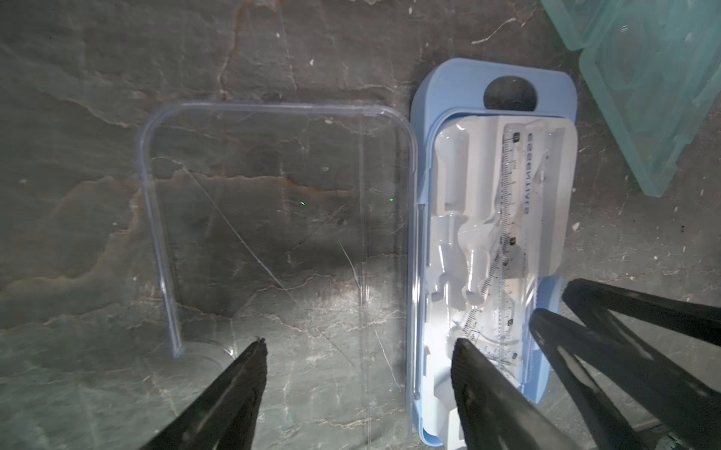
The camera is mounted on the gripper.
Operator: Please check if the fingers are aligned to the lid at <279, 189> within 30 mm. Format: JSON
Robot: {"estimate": false}
